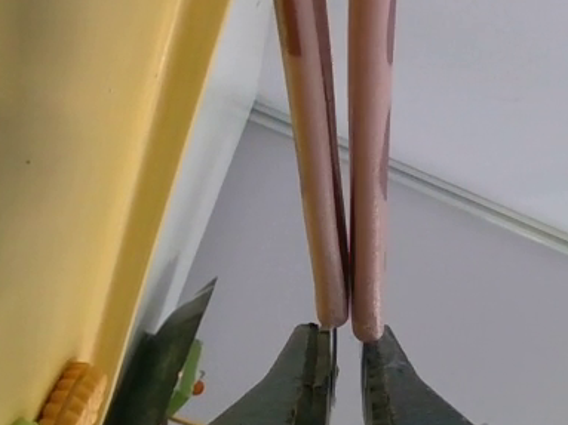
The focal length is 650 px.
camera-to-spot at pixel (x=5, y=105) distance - 106 mm
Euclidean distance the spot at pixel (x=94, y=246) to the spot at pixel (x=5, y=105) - 91 mm
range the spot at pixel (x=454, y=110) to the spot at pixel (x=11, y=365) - 593 mm
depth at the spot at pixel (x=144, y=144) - 200 mm
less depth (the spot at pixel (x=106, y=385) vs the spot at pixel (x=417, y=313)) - the spot at pixel (x=106, y=385)
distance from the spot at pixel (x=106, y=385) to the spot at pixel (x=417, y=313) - 755 mm
